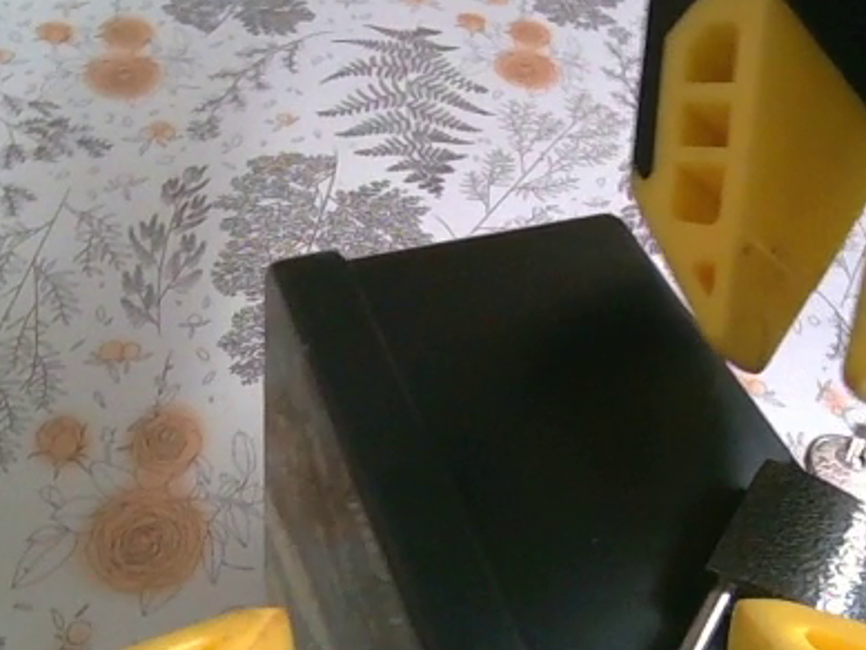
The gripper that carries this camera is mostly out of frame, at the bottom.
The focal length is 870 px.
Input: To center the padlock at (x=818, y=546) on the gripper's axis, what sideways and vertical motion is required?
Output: Right 52 mm, then down 24 mm
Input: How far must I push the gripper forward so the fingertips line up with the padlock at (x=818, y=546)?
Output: About 44 mm
